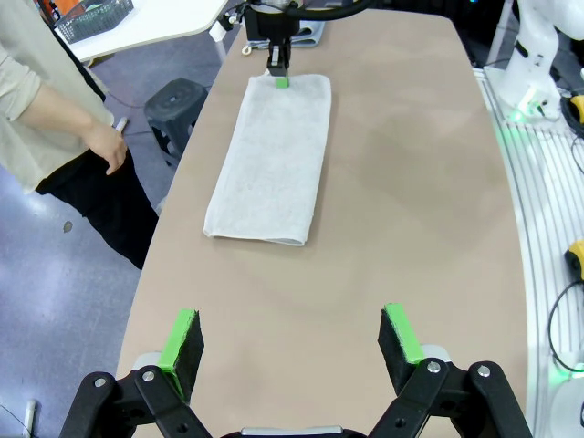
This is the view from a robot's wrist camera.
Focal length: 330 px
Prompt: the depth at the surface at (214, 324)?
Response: approx. 0.444 metres

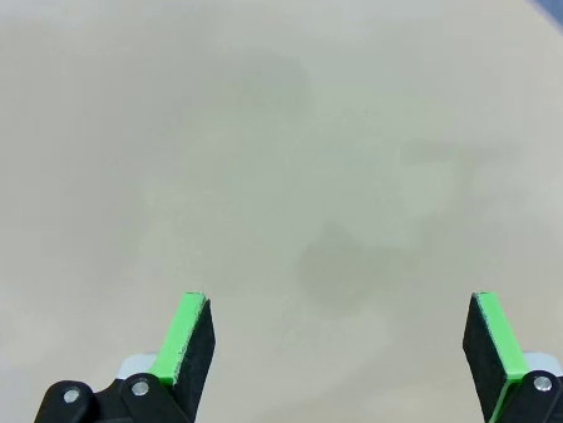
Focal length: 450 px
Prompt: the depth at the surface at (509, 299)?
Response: approx. 0.312 metres

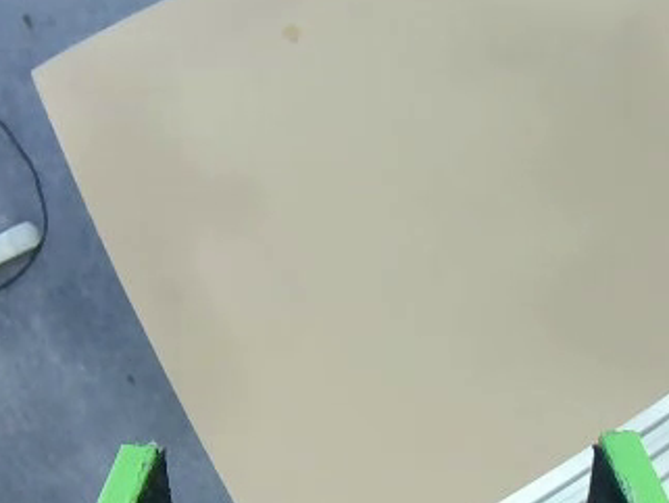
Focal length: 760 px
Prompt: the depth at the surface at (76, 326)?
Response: approx. 1.590 metres

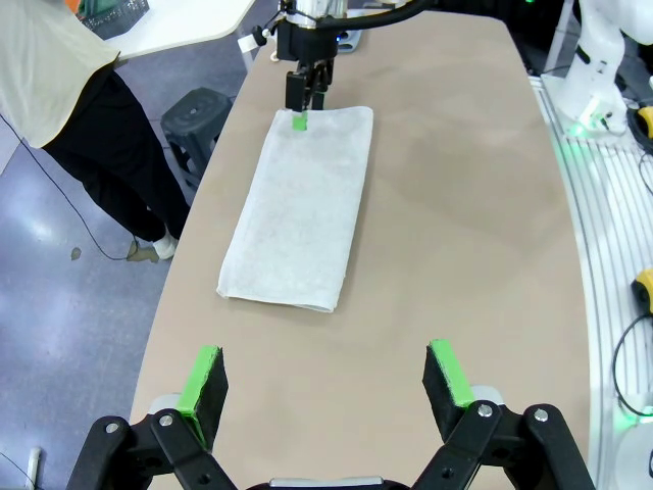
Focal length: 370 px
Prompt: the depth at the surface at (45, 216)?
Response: approx. 1.876 metres

